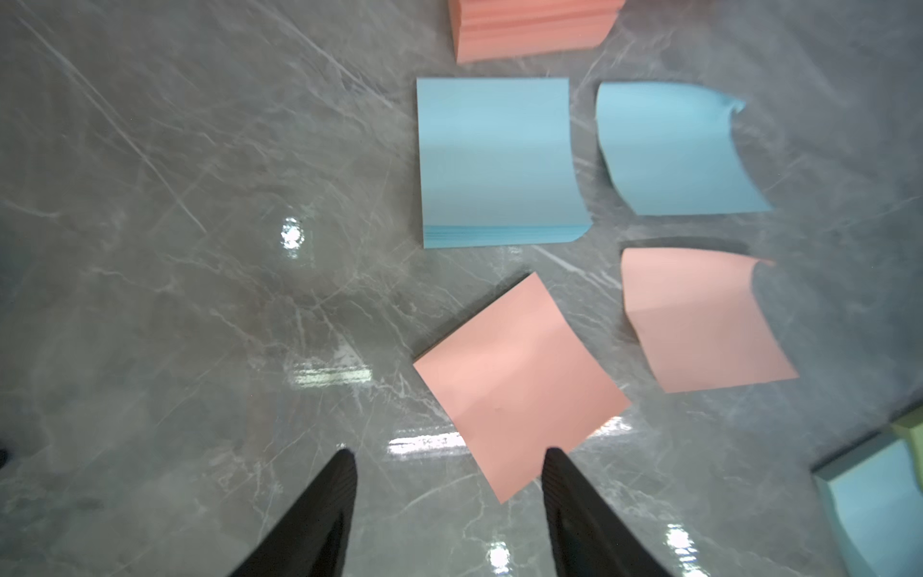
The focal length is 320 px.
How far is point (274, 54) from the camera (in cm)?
15.6
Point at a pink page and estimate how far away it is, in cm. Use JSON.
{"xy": [524, 389], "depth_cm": 16.6}
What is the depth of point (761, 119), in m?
0.179
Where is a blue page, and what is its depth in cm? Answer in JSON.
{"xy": [674, 165], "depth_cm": 17.0}
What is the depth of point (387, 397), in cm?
16.9
